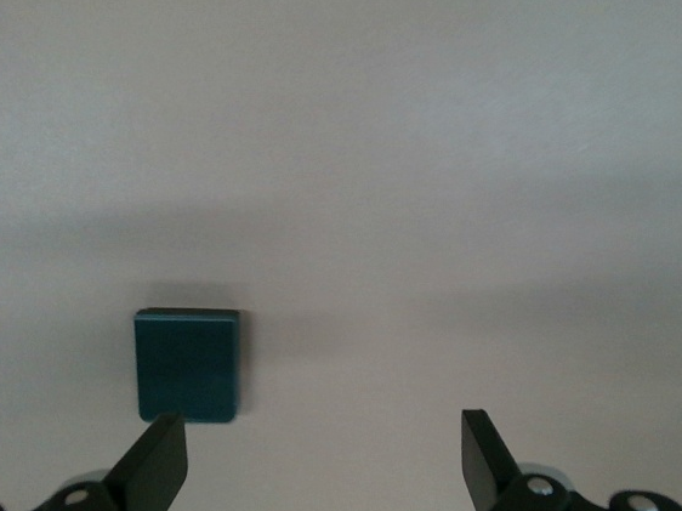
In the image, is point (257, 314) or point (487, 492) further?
point (257, 314)

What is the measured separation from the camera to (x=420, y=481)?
37.5cm

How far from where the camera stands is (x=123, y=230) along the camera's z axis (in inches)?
13.14

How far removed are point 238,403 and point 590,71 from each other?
34.8 centimetres

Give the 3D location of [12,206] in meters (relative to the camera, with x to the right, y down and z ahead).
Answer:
(-0.228, -0.034, 0.330)

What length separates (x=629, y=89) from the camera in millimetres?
321

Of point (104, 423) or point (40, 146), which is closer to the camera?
point (40, 146)

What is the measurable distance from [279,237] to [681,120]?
0.985 feet

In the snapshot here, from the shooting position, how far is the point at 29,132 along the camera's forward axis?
32.0 centimetres

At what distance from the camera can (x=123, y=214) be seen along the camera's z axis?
0.332 metres

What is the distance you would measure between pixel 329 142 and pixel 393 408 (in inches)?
8.11

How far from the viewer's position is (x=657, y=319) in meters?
0.354

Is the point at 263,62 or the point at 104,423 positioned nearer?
the point at 263,62

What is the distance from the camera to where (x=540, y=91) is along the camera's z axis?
321 millimetres

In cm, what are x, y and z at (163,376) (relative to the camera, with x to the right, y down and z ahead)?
(-12.7, 8.7, 33.9)

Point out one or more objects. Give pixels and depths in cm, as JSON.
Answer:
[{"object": "phone", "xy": [187, 363], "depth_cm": 33.7}]

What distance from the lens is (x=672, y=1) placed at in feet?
1.020

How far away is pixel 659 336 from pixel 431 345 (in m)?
0.180
